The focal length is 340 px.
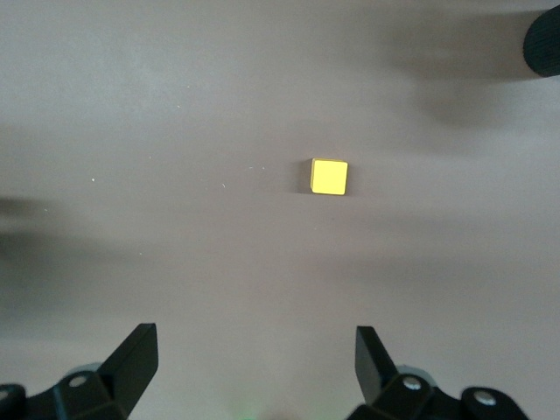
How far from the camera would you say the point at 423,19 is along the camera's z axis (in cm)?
50.9

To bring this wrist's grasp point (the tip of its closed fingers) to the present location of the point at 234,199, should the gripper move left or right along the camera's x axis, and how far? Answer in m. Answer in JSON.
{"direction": "left", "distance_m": 0.071}

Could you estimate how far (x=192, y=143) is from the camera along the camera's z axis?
55.2 centimetres

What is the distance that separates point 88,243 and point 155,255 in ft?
0.39

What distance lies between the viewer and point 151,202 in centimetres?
57.5

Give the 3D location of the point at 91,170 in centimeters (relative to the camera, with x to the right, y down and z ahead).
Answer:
(-31.9, -6.9, 56.2)

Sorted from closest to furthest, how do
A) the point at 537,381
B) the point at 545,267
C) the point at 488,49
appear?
1. the point at 488,49
2. the point at 545,267
3. the point at 537,381

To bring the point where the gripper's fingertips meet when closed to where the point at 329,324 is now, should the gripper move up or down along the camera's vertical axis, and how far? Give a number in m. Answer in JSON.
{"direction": "down", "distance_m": 0.150}

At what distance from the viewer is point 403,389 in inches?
4.00

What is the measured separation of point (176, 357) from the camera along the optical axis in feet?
2.12

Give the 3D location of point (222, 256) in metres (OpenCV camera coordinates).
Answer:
(-0.105, 0.080, 0.598)

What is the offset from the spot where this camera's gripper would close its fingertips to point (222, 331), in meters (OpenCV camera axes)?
(-0.101, 0.165, 0.469)

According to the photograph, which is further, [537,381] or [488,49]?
[537,381]

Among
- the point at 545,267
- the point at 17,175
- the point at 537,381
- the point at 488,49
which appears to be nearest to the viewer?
the point at 488,49

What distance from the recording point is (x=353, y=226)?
585 millimetres

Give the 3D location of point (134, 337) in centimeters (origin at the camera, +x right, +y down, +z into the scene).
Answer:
(-5.9, 5.1, 13.5)

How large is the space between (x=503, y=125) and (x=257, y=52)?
0.41 m

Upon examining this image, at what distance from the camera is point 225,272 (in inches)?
23.82

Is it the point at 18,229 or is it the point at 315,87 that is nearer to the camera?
the point at 315,87

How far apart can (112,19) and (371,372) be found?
596mm

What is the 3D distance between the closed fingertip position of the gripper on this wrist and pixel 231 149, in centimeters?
42.9

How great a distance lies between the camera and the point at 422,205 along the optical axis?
0.58m

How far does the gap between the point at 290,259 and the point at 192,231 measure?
0.18m

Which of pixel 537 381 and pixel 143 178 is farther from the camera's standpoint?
pixel 537 381

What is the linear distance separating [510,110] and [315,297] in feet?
1.47

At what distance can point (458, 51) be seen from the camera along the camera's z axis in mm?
519

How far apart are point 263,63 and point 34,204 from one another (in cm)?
45.5
